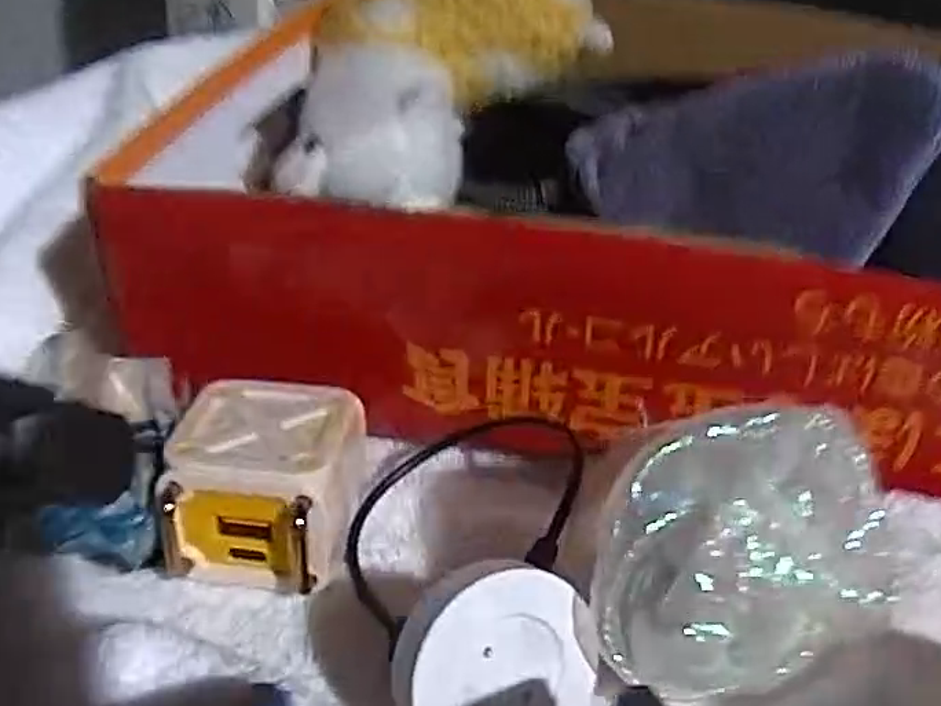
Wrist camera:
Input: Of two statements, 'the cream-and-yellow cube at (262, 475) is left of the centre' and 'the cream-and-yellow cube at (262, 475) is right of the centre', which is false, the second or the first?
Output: the second
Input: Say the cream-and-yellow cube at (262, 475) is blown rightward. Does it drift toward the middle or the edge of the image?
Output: the middle
